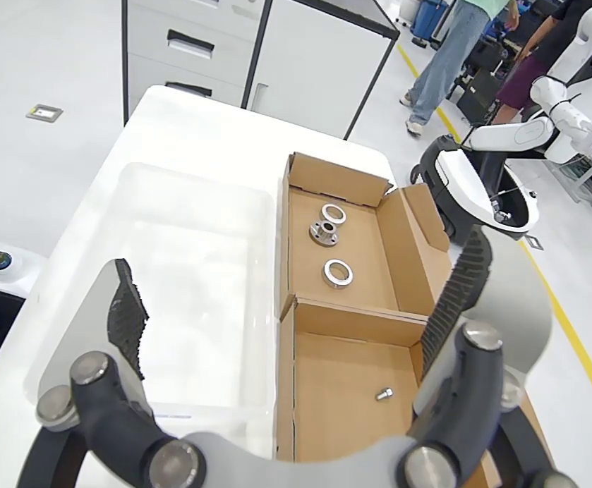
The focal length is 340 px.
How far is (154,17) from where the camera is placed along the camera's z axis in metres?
0.908

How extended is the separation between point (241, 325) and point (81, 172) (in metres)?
1.453

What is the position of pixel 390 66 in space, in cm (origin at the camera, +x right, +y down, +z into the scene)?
(105.7, -204.8, 381.1)

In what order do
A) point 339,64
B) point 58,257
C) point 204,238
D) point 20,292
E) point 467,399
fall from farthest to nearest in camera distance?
point 339,64
point 20,292
point 204,238
point 58,257
point 467,399

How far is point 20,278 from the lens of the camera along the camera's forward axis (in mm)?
680

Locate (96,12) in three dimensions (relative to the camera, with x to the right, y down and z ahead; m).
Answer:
(-1.560, -1.794, 2.567)

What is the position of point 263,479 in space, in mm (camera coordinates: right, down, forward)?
(-6, 41, 58)

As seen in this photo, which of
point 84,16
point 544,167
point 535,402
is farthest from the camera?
point 544,167

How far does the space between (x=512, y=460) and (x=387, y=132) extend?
9.417ft

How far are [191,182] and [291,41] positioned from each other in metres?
0.659

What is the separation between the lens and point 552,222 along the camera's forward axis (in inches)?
103.44

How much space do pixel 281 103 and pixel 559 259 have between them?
91.60 inches

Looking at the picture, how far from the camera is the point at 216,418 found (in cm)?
36.8

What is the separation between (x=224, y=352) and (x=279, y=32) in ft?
2.928

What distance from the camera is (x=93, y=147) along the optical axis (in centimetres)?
163.4

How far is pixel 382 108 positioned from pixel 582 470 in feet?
9.088

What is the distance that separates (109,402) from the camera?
7.1cm

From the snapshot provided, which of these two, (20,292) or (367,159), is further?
(367,159)

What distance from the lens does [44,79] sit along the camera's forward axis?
73.64 inches

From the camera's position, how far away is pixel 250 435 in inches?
14.45

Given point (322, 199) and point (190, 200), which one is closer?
point (190, 200)

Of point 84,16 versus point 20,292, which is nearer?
point 20,292

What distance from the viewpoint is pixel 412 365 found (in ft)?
1.607
